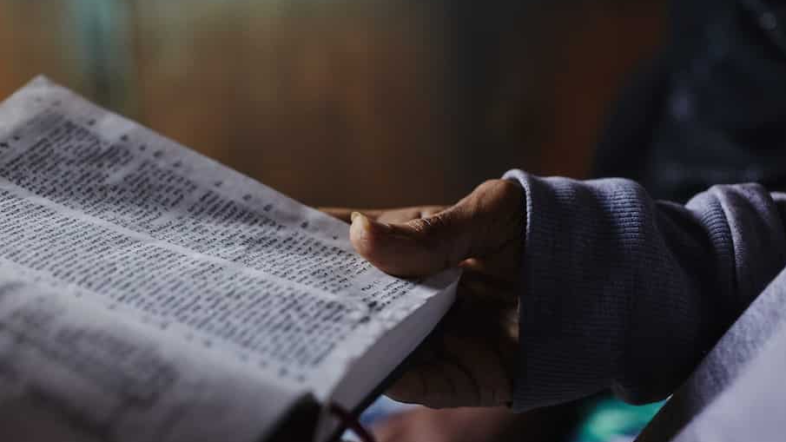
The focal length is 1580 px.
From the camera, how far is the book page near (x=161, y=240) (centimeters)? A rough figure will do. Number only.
60
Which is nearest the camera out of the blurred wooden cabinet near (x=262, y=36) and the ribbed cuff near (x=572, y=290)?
ribbed cuff
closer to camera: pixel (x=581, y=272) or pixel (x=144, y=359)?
pixel (x=144, y=359)
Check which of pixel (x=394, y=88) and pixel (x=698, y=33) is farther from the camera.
pixel (x=394, y=88)
